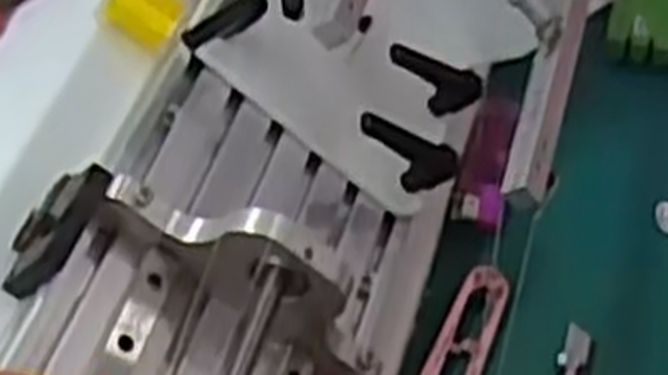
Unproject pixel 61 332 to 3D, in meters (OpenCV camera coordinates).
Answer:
(-0.090, 0.048, 0.419)

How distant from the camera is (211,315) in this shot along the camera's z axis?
43.5 cm

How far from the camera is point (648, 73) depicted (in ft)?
2.076

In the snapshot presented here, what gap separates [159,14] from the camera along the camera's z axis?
473mm

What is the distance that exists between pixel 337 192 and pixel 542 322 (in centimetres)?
10.3

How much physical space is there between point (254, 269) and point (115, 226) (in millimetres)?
50

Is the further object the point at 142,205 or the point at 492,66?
the point at 492,66

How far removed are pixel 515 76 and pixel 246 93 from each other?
0.508 feet

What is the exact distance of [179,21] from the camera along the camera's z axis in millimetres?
475

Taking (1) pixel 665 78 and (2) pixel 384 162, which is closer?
(2) pixel 384 162

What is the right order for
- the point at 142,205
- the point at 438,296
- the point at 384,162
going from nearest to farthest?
the point at 142,205 → the point at 384,162 → the point at 438,296

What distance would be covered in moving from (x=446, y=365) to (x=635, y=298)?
0.289 ft

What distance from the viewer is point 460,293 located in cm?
52.6

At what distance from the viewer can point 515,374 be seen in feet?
1.661

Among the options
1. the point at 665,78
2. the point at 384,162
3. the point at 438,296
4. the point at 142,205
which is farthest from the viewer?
the point at 665,78

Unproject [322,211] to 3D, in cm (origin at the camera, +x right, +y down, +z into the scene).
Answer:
(-0.4, 0.9, 48.4)

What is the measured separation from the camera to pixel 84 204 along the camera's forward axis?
0.403 metres

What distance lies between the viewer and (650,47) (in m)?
0.633

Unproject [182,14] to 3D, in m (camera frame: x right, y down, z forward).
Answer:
(-0.057, -0.066, 0.476)

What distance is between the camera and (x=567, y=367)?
1.650ft

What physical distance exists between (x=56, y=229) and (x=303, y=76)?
5.40 inches

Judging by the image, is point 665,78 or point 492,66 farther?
point 665,78

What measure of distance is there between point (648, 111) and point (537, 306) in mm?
136
